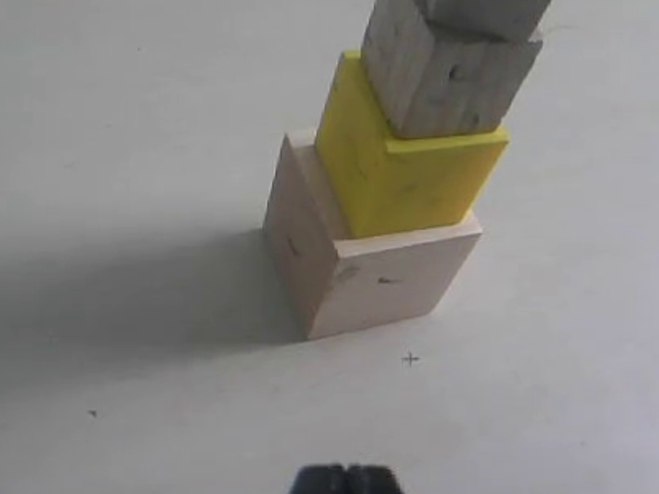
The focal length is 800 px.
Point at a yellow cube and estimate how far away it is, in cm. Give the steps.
Position in the image: (397, 184)
Endpoints: (320, 124), (469, 204)
Size in the image = √((469 - 320)² + (204 - 124)²) = 169 px
True size ≈ 8.1 cm
Distance = focal length · true size / size in the image = 800 · 8.1 / 169 = 38.3 cm
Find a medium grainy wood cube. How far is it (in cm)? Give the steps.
Position in the image: (443, 81)
Endpoints: (370, 20), (505, 113)
Size in the image = √((505 - 370)² + (113 - 20)²) = 164 px
True size ≈ 6.8 cm
Distance = focal length · true size / size in the image = 800 · 6.8 / 164 = 33.2 cm
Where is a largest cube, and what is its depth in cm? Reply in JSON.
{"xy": [349, 283], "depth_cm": 39.5}
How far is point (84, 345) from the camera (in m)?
0.405
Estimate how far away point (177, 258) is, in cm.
44.5
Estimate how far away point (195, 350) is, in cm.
41.7
